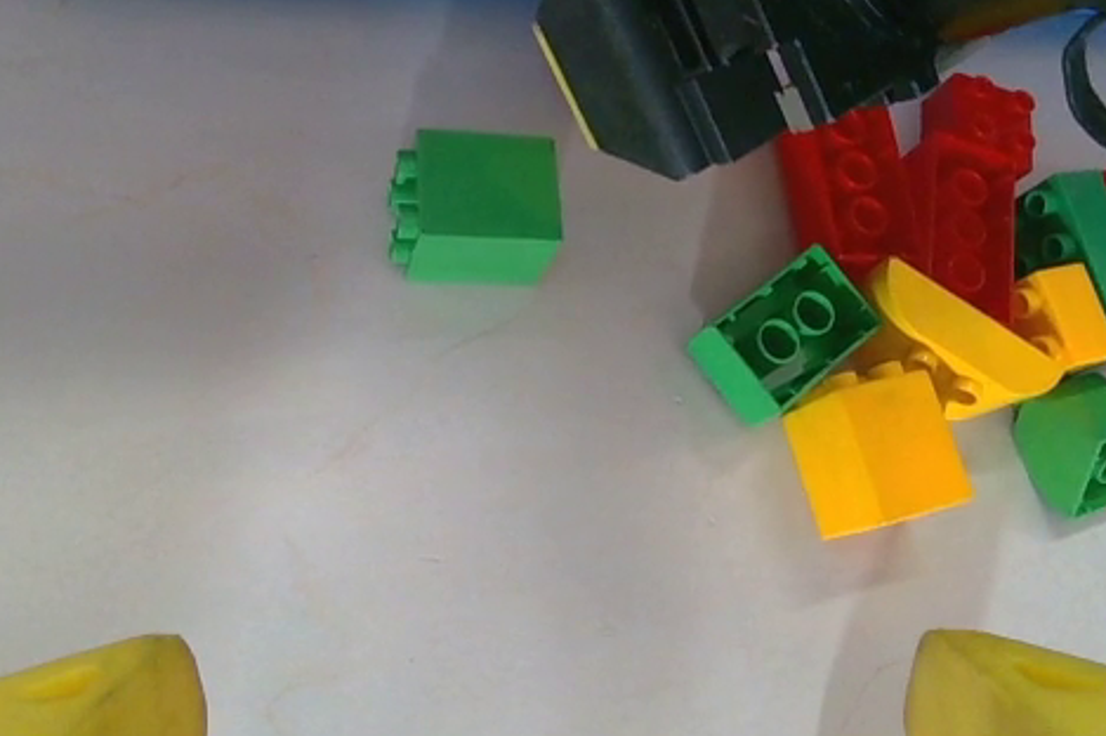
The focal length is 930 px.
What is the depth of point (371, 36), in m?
0.288
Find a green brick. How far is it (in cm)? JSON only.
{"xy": [1090, 442], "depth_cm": 27.3}
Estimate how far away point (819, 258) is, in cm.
27.5
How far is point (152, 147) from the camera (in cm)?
25.8
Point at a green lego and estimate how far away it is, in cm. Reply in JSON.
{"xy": [477, 213], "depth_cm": 24.2}
